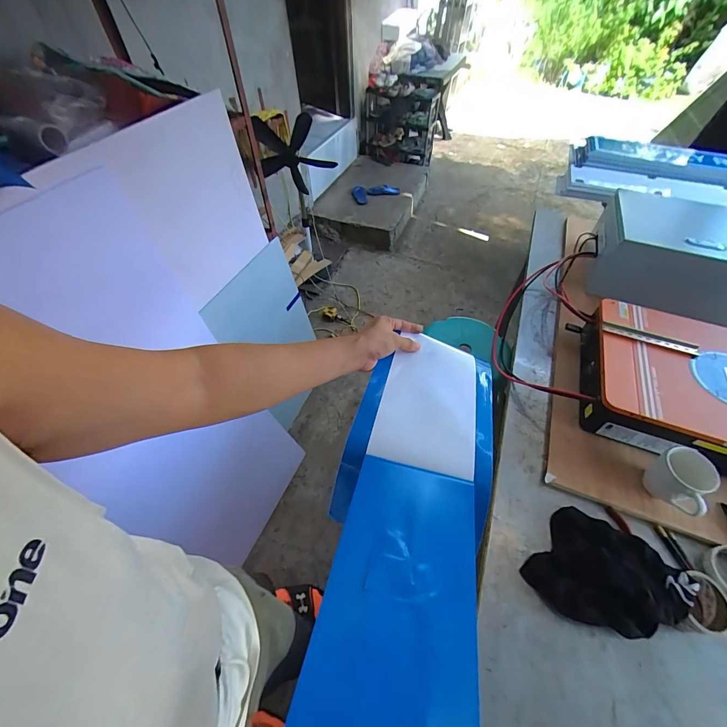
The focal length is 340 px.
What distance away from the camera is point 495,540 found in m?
0.662

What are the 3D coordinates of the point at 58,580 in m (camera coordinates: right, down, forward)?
(-0.174, 0.123, 0.208)

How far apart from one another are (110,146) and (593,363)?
113.6cm

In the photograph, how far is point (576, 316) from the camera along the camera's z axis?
0.932 meters

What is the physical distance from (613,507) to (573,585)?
21.7 cm

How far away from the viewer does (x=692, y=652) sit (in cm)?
56.0

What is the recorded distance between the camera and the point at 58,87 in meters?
0.733

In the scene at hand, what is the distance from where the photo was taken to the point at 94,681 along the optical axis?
22.3 centimetres

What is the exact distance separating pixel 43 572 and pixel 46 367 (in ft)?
0.388

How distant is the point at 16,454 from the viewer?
0.193 meters

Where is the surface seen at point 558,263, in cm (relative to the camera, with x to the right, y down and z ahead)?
(59.2, -30.6, 100.9)

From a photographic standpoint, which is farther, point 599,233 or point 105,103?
point 599,233

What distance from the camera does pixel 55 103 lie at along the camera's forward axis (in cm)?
70.6

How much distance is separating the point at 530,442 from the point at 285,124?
1.755m

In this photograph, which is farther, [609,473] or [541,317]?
[541,317]

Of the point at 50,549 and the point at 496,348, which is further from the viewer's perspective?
the point at 496,348

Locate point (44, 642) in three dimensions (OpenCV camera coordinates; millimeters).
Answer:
(-169, 148, 195)

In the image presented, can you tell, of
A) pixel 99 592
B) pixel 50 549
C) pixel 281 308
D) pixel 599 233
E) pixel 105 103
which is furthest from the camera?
pixel 281 308

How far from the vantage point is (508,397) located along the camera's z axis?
0.851m

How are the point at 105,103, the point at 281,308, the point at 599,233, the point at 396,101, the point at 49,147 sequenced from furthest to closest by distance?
the point at 396,101 > the point at 281,308 > the point at 599,233 > the point at 105,103 > the point at 49,147

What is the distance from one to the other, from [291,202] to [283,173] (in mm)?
215

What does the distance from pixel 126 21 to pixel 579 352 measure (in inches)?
61.93

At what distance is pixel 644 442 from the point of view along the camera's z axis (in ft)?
2.346
